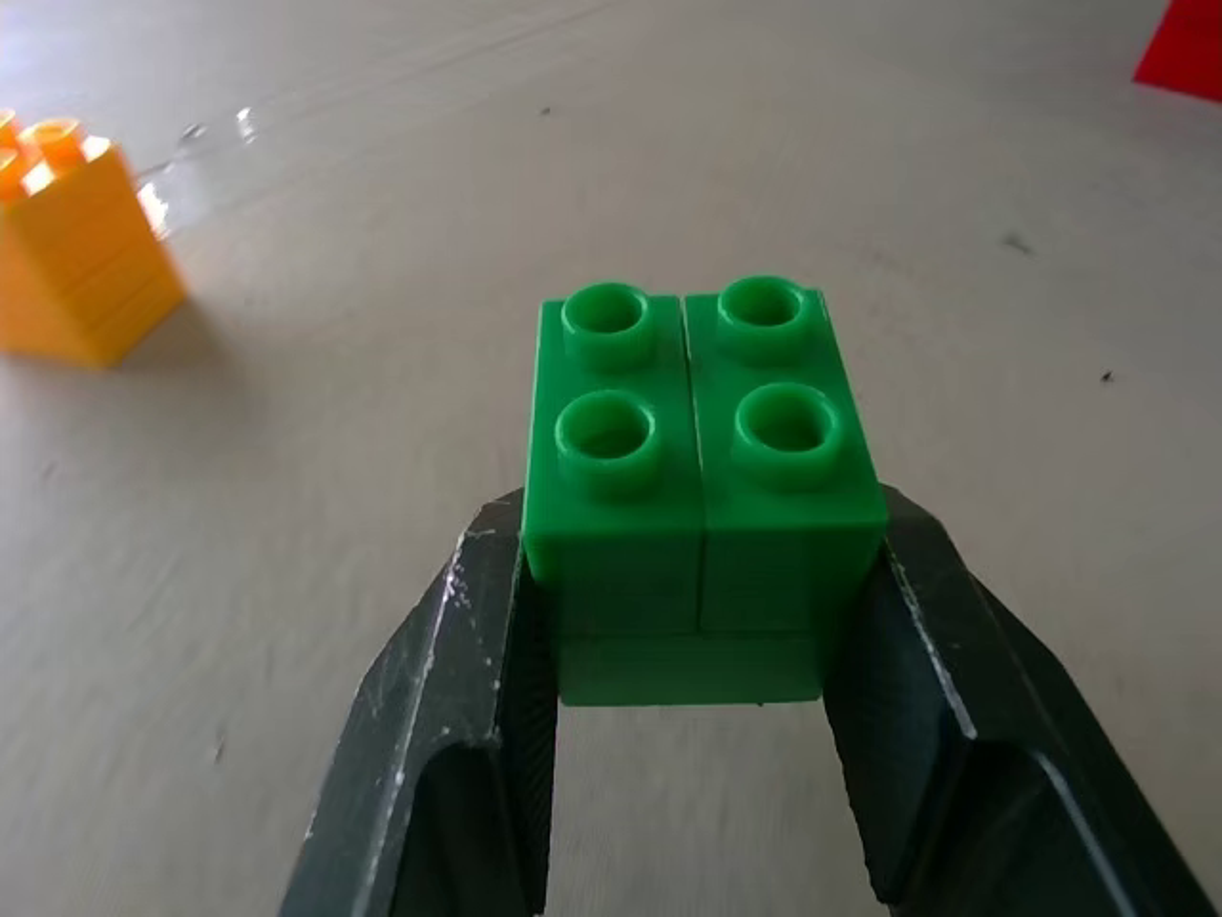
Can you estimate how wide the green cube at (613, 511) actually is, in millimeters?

16 mm

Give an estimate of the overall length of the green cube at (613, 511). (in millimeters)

39 mm

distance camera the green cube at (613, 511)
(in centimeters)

6.9 cm

